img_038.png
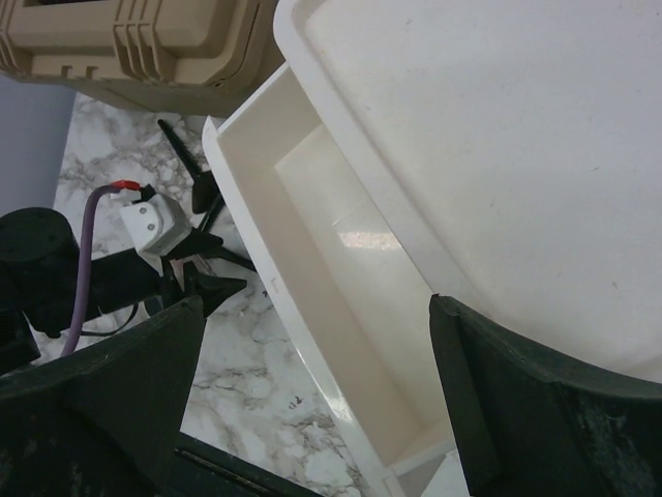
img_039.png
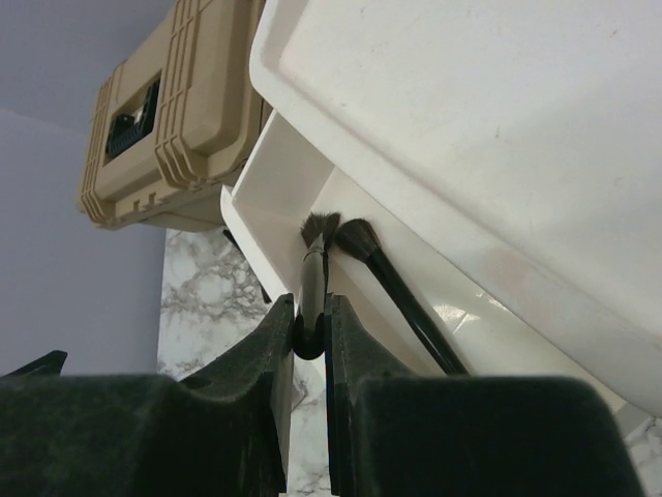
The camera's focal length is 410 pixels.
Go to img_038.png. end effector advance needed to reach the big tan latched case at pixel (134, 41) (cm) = 29.8
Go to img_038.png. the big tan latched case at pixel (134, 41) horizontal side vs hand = left
